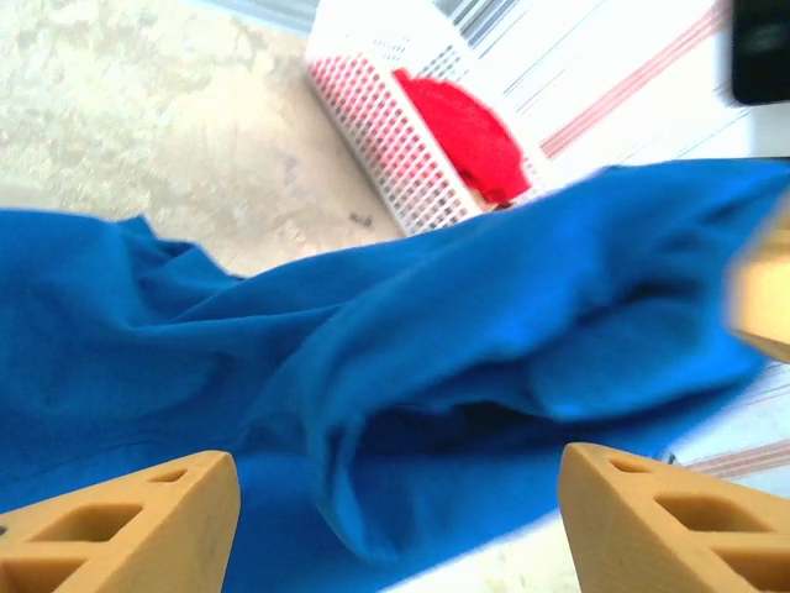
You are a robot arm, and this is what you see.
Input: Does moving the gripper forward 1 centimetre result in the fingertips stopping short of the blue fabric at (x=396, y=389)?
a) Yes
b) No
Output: a
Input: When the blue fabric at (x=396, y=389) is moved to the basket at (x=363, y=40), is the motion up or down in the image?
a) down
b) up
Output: b
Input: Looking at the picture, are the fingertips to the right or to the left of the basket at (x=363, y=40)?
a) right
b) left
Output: a
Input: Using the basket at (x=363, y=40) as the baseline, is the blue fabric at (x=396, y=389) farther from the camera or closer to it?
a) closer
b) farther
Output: a
